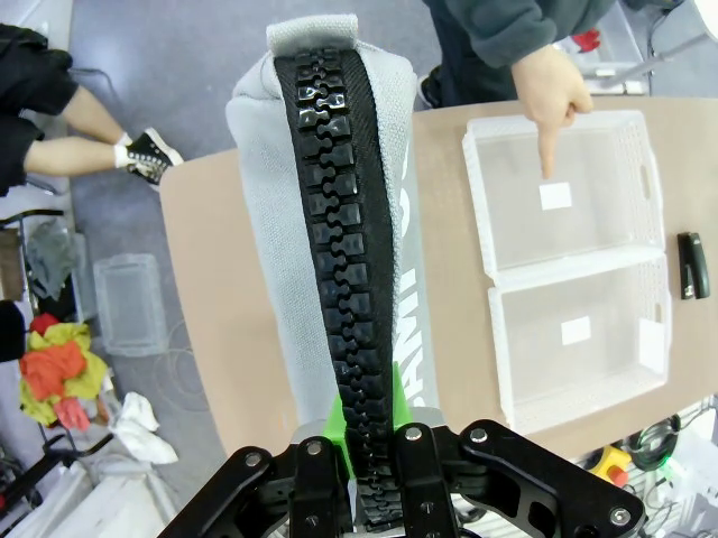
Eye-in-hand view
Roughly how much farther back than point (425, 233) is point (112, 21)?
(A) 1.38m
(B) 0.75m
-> (B) 0.75m
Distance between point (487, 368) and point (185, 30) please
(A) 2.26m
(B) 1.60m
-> (B) 1.60m
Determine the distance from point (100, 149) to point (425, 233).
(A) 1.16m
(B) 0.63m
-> (A) 1.16m
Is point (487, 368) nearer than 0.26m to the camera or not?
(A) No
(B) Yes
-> (A) No
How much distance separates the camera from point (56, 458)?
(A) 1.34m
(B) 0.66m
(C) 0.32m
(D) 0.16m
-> (A) 1.34m
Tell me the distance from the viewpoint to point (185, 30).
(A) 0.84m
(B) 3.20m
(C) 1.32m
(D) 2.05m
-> (C) 1.32m
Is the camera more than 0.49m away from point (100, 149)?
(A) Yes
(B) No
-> (A) Yes
